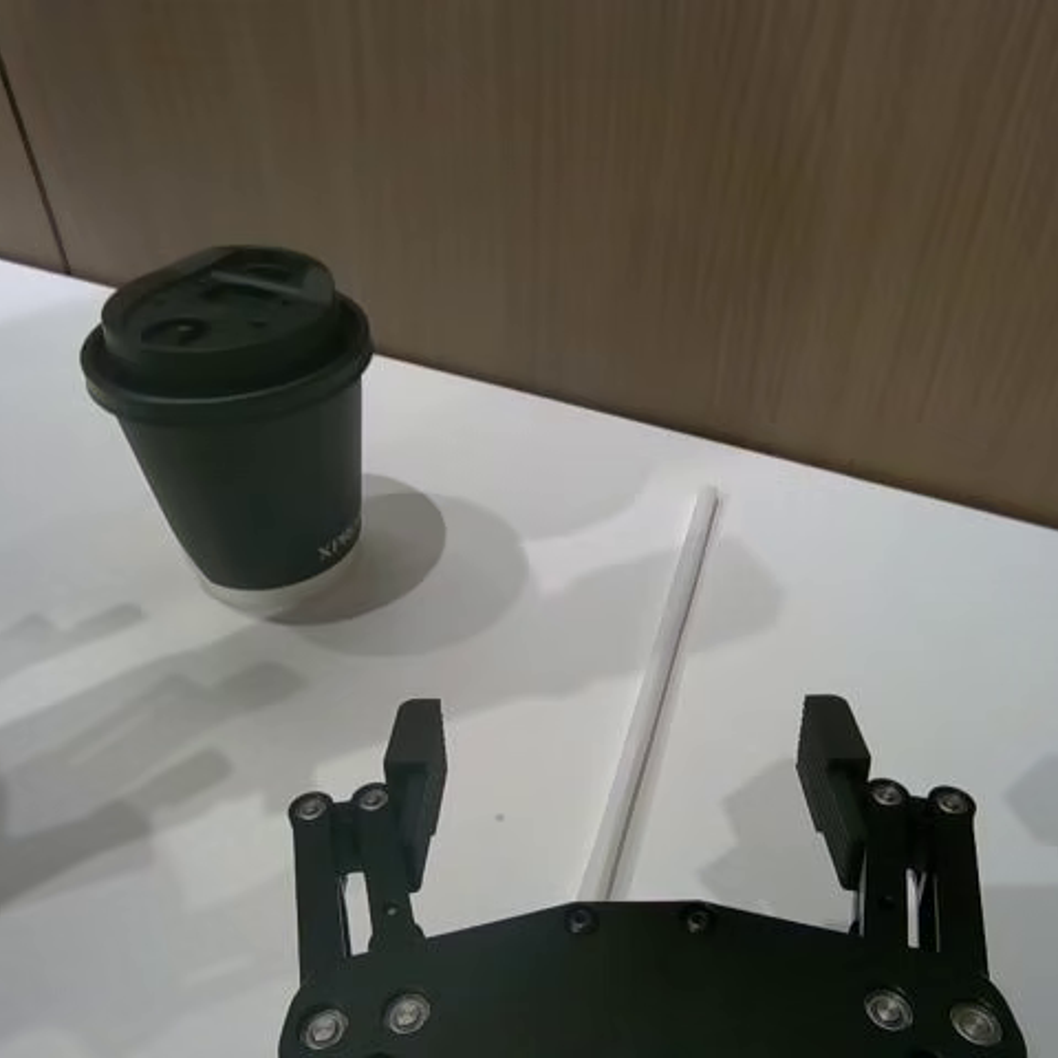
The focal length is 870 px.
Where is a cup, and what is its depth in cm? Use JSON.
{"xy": [228, 358], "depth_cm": 24.8}
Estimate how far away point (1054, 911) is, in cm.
23.8
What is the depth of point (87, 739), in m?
0.27
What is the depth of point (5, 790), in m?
0.25
